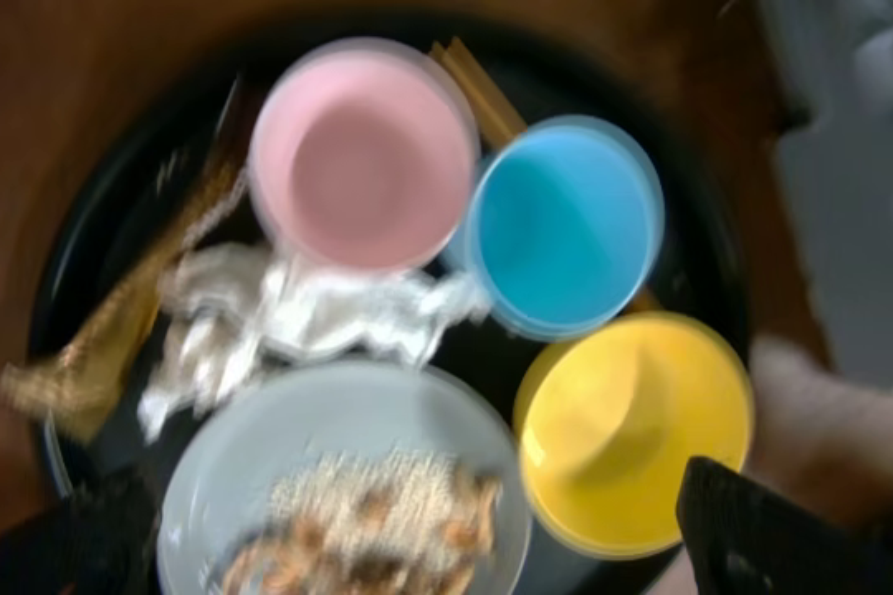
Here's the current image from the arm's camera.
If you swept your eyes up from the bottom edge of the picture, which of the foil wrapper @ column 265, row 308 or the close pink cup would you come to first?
The foil wrapper.

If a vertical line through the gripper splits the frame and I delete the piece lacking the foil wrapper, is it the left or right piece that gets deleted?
Right.

